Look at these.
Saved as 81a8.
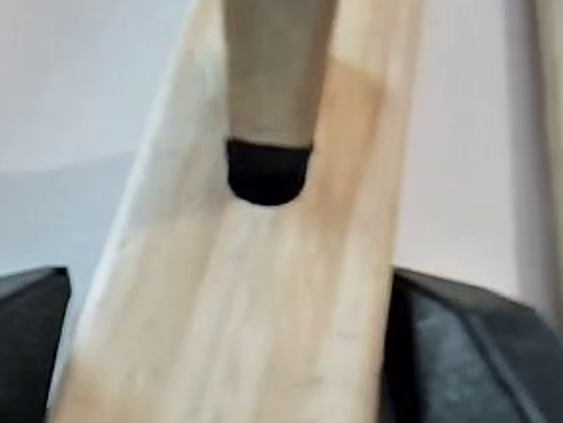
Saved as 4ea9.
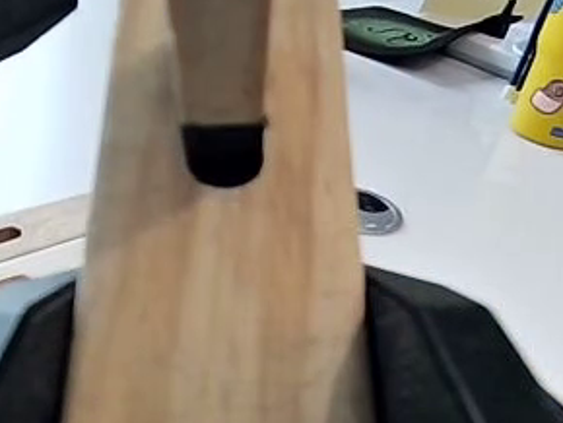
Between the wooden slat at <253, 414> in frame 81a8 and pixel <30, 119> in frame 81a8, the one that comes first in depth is the wooden slat at <253, 414> in frame 81a8.
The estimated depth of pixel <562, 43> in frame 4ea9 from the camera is 55 cm.
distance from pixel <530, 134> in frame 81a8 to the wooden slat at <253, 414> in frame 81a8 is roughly 8 cm
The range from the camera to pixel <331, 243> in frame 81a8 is 8 cm.
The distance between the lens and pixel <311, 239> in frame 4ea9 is 8 cm.
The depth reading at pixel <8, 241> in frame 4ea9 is 26 cm.
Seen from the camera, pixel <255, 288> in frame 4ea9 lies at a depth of 8 cm.
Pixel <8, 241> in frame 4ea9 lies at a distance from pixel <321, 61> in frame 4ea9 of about 21 cm.
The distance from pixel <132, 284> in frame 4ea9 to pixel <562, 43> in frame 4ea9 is 55 cm.
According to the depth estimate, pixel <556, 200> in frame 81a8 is 11 cm from the camera.
